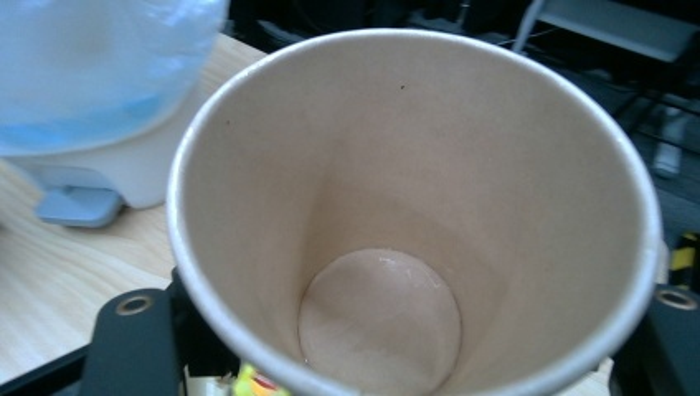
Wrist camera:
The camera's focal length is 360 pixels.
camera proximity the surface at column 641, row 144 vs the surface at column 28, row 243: The surface at column 28, row 243.
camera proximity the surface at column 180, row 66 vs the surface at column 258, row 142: The surface at column 258, row 142.
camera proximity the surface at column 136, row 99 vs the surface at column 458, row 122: The surface at column 458, row 122.
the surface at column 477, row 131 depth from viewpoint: 10.1 cm.
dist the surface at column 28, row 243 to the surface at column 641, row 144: 188.8 cm.
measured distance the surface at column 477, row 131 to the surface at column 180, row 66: 26.2 cm.
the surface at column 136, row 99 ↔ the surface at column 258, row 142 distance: 23.6 cm.
